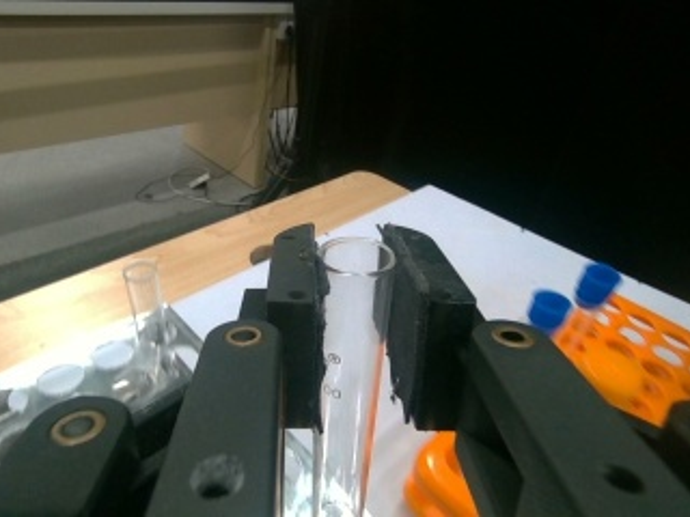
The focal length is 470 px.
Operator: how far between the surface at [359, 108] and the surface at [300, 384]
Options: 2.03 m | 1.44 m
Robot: 1.44 m
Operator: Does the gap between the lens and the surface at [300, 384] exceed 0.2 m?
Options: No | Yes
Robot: No
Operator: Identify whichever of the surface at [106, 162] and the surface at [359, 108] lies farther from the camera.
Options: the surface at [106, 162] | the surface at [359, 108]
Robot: the surface at [106, 162]
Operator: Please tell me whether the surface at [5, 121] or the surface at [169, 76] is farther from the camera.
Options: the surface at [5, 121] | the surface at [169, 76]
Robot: the surface at [169, 76]
